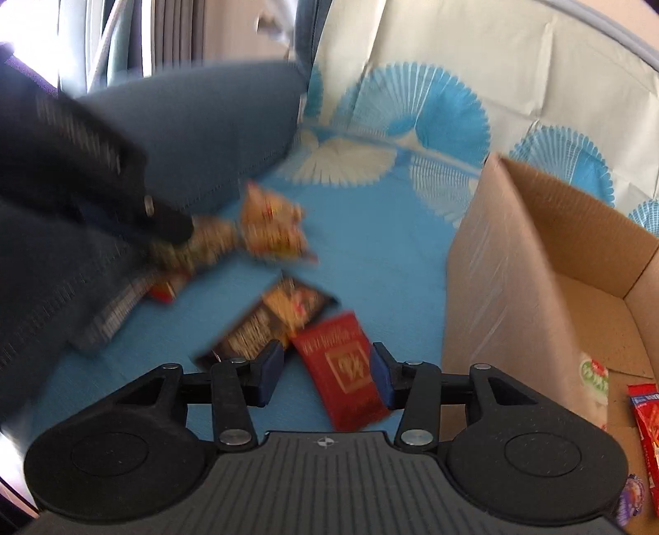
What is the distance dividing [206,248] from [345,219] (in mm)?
174

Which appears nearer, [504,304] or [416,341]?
[504,304]

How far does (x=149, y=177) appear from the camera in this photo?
23.4cm

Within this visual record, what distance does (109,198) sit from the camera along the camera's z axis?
0.08m

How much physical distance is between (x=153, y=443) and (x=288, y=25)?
660 mm

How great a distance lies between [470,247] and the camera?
0.743ft

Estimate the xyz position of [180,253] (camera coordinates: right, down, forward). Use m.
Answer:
(-0.122, -0.019, 0.237)

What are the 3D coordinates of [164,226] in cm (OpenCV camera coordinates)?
(-7.0, -2.1, 11.8)

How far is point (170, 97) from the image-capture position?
239mm

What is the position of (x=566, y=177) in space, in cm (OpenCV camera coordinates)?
(42.2, -17.3, 40.1)

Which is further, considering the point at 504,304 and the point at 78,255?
the point at 78,255

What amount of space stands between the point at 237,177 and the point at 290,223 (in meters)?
0.14

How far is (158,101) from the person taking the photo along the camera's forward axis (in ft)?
0.75

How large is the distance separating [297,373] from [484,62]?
54.1cm

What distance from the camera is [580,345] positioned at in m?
0.21

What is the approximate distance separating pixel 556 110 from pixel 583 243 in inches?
11.72

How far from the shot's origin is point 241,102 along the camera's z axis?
326 mm

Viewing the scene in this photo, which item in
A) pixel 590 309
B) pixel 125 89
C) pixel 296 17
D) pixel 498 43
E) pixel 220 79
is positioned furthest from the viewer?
pixel 296 17

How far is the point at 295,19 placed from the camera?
430 millimetres

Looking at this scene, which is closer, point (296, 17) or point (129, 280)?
point (129, 280)

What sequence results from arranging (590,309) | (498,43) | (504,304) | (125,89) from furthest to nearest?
1. (498,43)
2. (590,309)
3. (125,89)
4. (504,304)

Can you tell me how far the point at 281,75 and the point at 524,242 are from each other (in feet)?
1.48

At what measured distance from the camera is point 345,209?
0.38m
